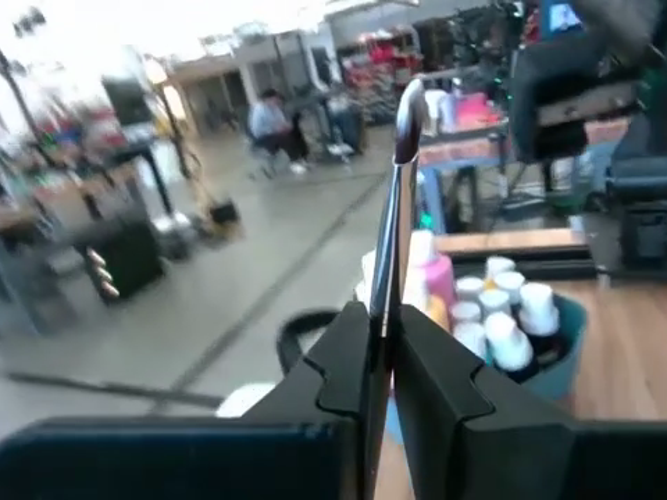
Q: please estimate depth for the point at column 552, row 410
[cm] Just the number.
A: 6.0
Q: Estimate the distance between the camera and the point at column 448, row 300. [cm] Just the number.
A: 39.3
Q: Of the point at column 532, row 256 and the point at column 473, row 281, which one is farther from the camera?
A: point at column 532, row 256
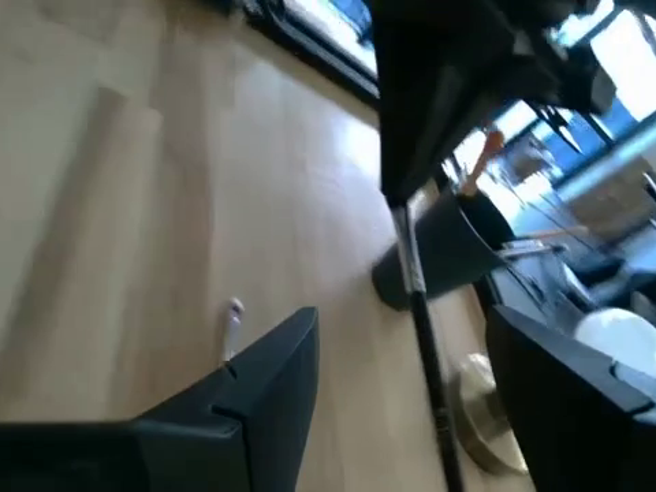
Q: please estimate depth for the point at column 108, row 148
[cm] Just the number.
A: 28.5
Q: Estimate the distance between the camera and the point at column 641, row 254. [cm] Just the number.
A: 327.9
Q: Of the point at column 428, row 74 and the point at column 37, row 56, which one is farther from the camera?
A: point at column 37, row 56
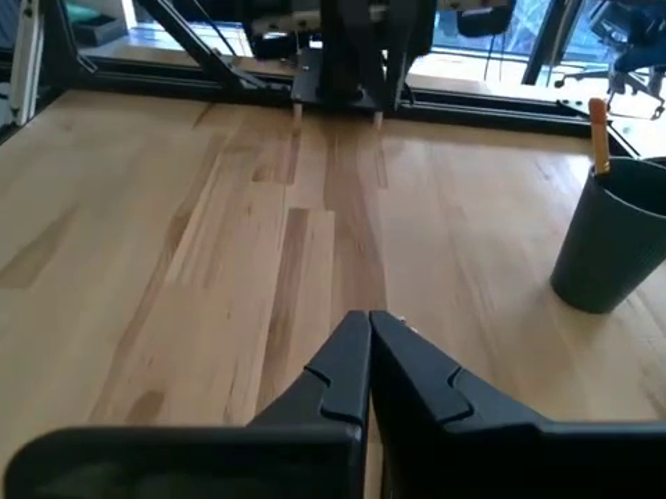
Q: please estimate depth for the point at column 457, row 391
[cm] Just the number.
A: 6.5
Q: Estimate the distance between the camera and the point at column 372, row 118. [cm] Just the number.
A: 60.5
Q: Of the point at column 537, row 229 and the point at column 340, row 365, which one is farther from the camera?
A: point at column 537, row 229
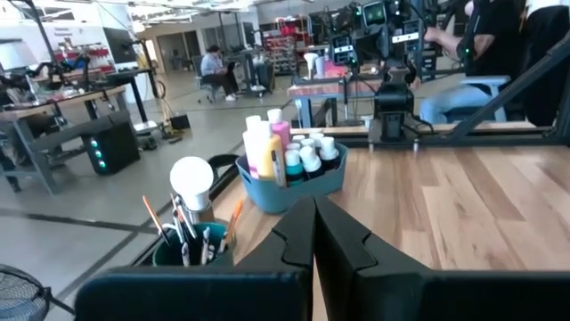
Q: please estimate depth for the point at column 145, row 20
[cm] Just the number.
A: 484.4
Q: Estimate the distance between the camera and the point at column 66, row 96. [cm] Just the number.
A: 298.3
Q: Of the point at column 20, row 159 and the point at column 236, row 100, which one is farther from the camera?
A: point at column 236, row 100
